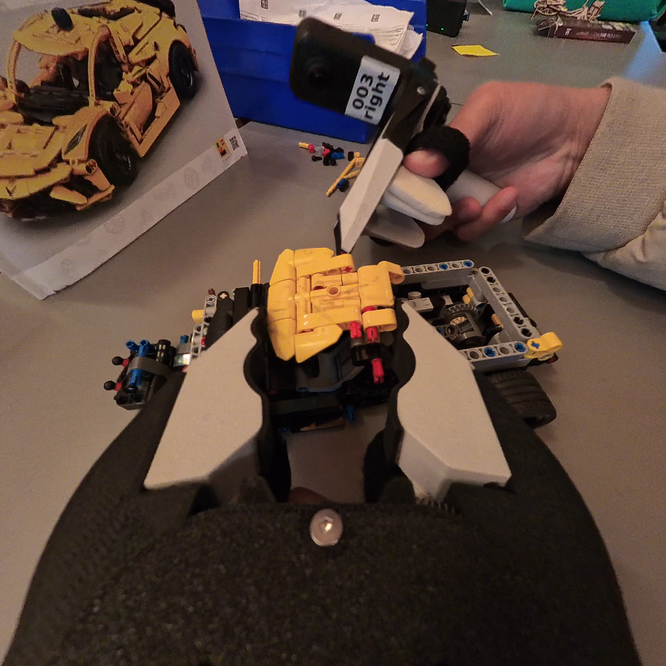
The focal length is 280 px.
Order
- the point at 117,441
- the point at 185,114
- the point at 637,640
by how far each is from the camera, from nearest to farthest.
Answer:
the point at 117,441 < the point at 637,640 < the point at 185,114

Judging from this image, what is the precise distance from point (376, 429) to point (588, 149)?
0.22m

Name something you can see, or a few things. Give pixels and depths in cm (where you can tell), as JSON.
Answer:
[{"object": "blue bin", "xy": [270, 72], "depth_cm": 34.0}, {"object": "yellow panel assembly", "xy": [324, 299], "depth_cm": 13.5}, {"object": "tyre", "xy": [519, 400]}, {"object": "yellow car", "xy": [90, 126], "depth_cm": 20.8}]

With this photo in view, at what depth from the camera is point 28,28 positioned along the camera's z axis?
0.17 meters

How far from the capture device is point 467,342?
15.9 cm

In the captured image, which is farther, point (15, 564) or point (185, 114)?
point (185, 114)

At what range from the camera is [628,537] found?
138 mm

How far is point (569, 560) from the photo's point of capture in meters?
0.05

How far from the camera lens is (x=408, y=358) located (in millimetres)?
100

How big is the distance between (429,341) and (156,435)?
0.297 feet

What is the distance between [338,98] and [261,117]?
23.8 cm

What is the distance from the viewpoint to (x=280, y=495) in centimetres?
14.7

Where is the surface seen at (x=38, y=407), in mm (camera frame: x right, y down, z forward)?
(-181, 46, 172)

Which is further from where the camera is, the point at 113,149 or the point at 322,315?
the point at 113,149

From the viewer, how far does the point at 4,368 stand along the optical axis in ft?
0.61

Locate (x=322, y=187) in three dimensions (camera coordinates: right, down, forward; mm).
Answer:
(-12, -161, 310)

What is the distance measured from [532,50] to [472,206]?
2.496ft

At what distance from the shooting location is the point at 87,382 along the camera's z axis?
0.596ft
